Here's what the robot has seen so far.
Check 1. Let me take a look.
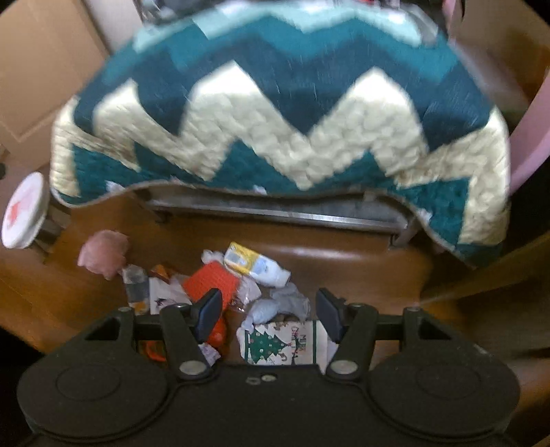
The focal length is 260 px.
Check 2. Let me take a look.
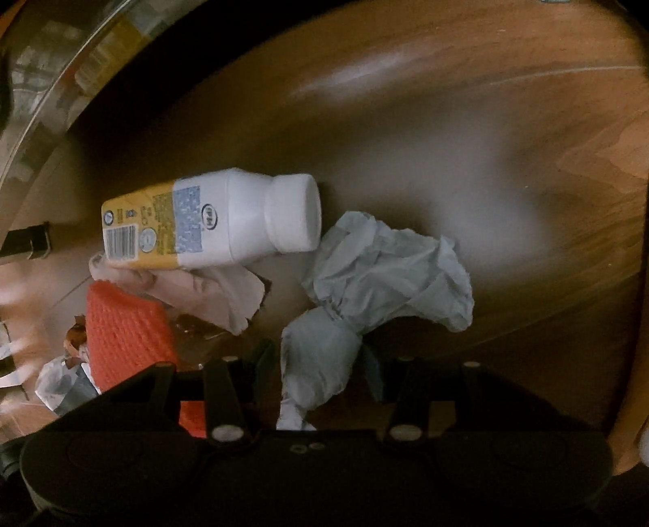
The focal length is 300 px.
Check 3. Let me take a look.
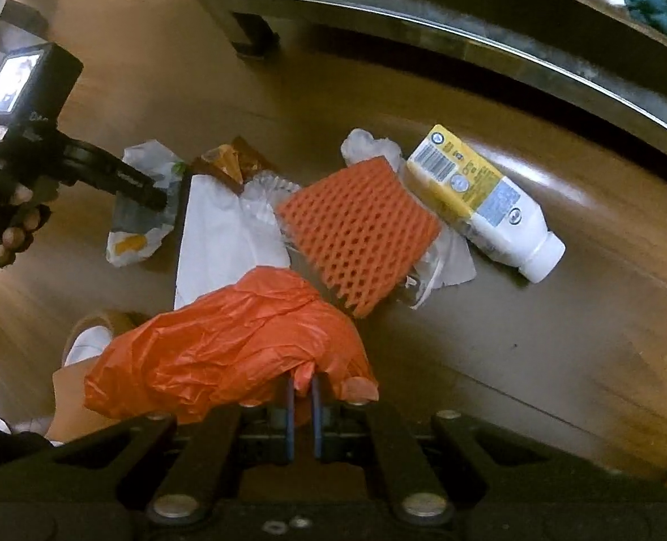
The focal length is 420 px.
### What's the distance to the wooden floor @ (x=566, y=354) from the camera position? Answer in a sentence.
Its depth is about 11.9 in.

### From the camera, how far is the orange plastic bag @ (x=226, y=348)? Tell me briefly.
5.4 in or so.

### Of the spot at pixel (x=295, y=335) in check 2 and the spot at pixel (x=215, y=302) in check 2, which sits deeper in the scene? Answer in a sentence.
The spot at pixel (x=215, y=302) in check 2, it's more distant.

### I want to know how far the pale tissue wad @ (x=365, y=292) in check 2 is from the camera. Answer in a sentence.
I'd say 5.0 in.

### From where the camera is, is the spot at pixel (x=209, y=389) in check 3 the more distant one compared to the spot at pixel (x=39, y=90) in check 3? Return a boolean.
false

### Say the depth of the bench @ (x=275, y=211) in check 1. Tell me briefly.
Around 18.7 in.

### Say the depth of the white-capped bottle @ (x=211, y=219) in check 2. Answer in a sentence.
It's about 5.5 in away.

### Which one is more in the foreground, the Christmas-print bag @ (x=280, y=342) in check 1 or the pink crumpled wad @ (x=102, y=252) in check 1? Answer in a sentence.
That would be the Christmas-print bag.

